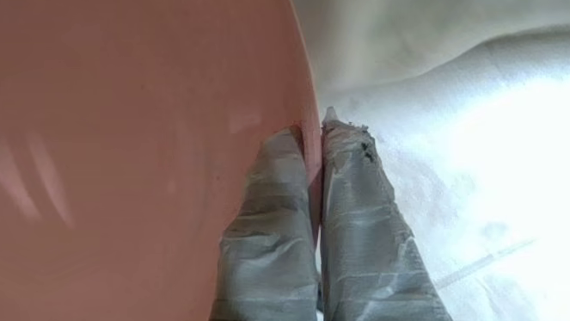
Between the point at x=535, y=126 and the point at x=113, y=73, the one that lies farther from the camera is the point at x=535, y=126.
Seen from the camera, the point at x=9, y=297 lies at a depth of 189 mm.
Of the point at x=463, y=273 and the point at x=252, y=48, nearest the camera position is the point at x=252, y=48.
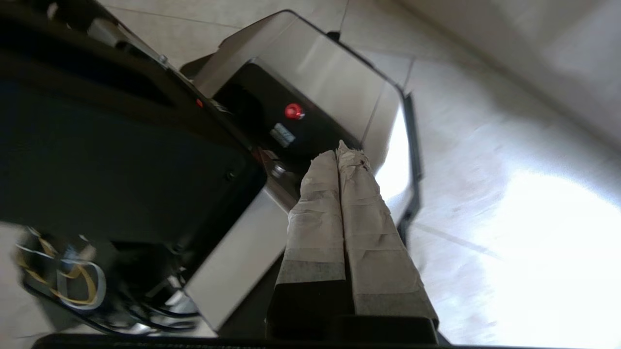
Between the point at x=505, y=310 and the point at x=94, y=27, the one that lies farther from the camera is the point at x=505, y=310.
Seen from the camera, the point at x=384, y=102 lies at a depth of 433 mm.
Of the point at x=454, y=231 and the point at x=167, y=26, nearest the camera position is the point at x=454, y=231.
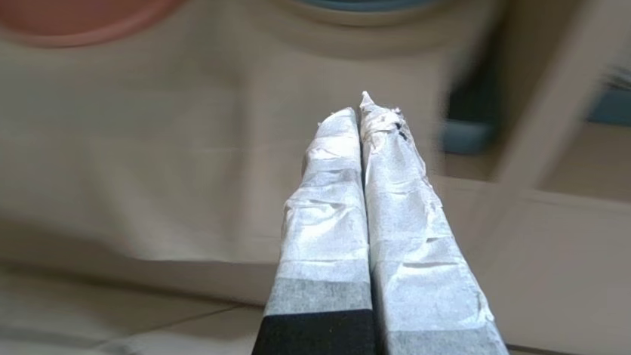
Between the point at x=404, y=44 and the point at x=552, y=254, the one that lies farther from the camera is the point at x=552, y=254.
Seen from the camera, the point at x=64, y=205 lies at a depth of 486 mm.
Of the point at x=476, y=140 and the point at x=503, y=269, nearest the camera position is the point at x=476, y=140.
